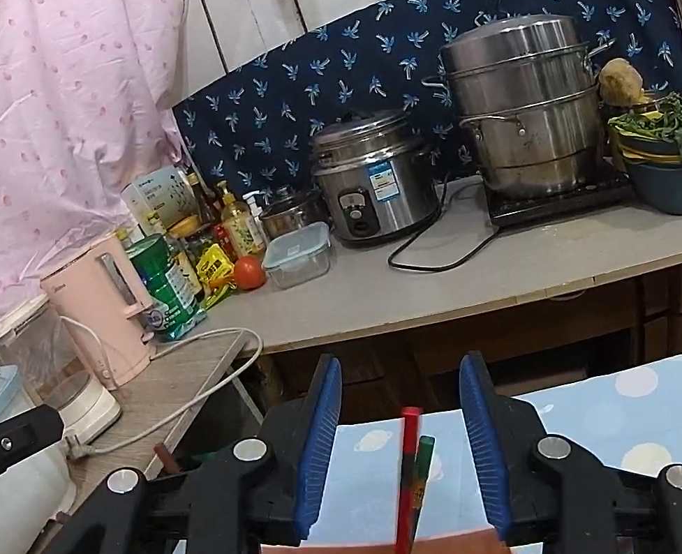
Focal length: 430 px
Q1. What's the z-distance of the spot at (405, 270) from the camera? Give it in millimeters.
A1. 773

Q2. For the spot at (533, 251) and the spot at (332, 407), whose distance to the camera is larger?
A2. spot at (533, 251)

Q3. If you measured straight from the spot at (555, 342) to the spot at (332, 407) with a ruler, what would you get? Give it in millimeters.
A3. 722

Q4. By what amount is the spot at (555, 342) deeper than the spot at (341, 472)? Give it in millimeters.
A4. 257

